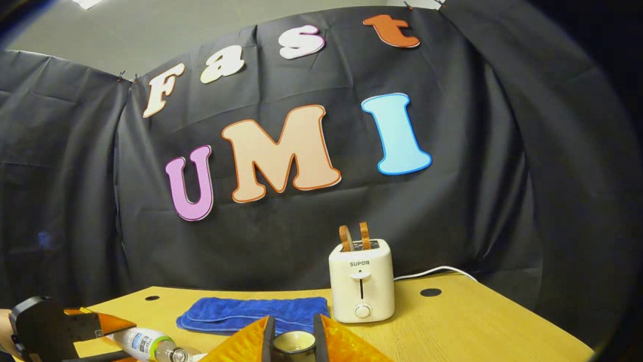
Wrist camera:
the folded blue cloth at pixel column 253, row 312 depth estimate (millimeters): 413
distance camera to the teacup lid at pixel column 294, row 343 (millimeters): 100
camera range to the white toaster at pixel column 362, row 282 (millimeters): 399
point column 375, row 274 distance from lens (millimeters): 399
